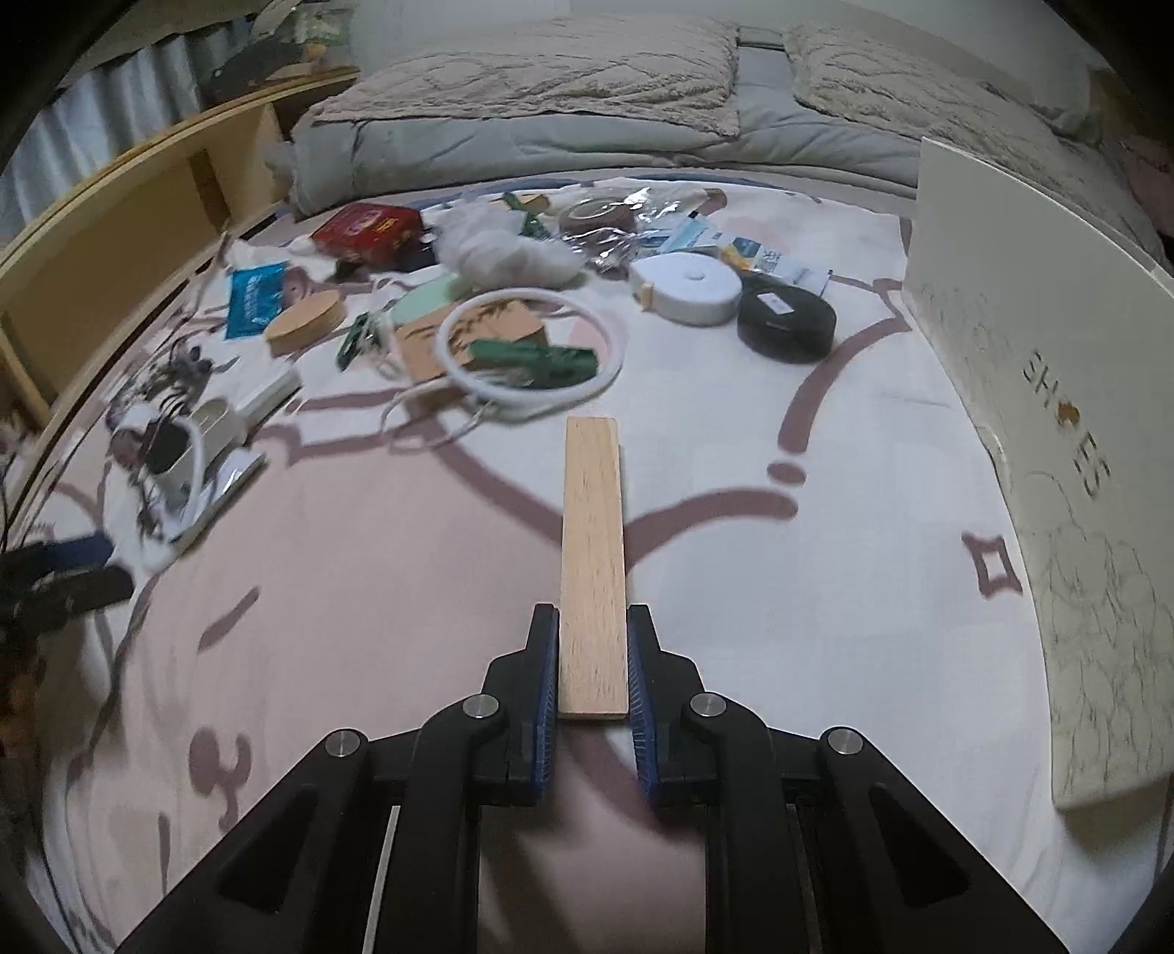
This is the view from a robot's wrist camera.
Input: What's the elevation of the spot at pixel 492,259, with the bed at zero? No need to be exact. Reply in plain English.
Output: The spot at pixel 492,259 is 36 millimeters above the bed.
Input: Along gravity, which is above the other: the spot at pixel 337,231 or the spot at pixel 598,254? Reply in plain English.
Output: The one that's higher is the spot at pixel 337,231.
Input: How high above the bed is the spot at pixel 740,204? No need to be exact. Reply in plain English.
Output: The spot at pixel 740,204 is 29 millimeters above the bed.
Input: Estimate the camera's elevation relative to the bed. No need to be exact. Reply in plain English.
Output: The lens's height over the bed is 112 millimeters.
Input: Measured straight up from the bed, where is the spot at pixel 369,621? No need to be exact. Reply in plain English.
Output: Relative to the bed, the height of the spot at pixel 369,621 is 0 millimeters.
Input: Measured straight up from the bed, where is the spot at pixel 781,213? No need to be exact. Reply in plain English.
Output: Relative to the bed, the height of the spot at pixel 781,213 is 26 millimeters.
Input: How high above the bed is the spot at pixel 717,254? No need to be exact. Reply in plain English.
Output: Measured up from the bed, the spot at pixel 717,254 is at 19 millimeters.
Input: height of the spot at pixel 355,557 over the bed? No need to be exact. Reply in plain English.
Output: Measured up from the bed, the spot at pixel 355,557 is at 0 millimeters.
